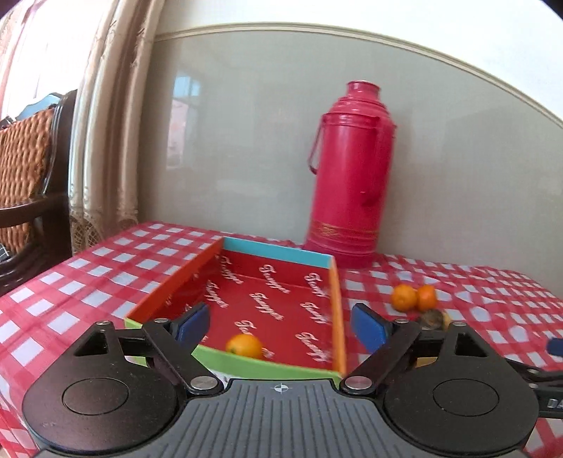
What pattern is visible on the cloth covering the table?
The cloth has a repeating pattern of small, light-coloured motifs on a red background.
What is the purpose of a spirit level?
A spirit level is used to determine whether a surface is perfectly horizontal or vertical.
Tell me which of the orange at (245, 345) and pixel (200, 161) sits nearer to the lens. Reply in plain English.
The nearer one is the orange at (245, 345).
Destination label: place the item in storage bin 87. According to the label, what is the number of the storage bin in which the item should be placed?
The item should be placed in storage bin 87.
does pixel (276, 279) sit further than 700 millimeters away from the lens
(Y/N)
N
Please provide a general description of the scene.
An open container and several small round items rest on a table covered with a patterned cloth, and a tall vessel with a handle stands towards the back. A pale wall and a curtain form the background, with part of a chair at the left. Dark gripper parts are visible along the lower edge of the view.
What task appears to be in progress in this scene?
The gripper appears to be sorting or placing fruit-like items into the open box on the table.
